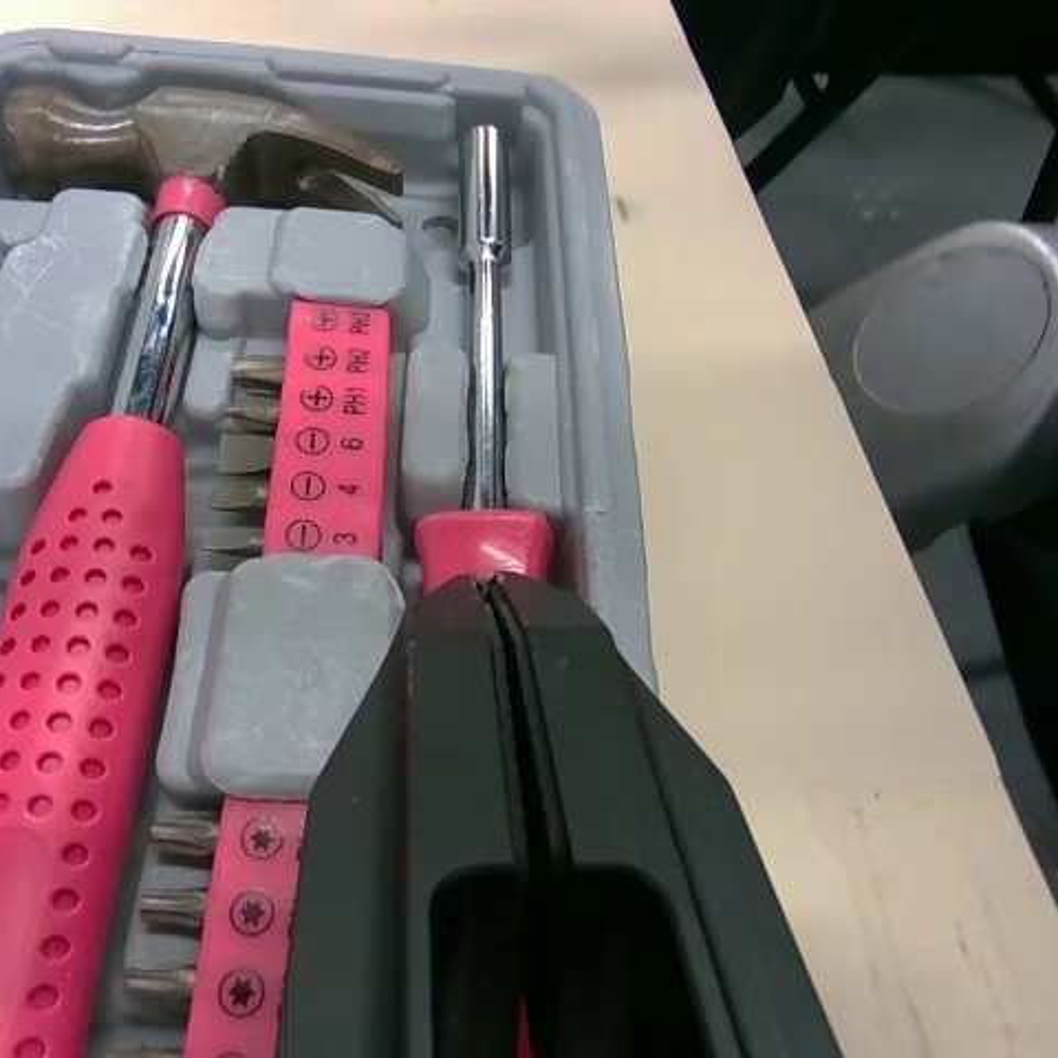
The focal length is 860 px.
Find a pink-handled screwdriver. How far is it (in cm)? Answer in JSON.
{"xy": [38, 814], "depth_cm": 9.7}
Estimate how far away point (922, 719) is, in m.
0.12
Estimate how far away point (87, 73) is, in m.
0.16
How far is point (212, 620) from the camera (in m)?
0.11
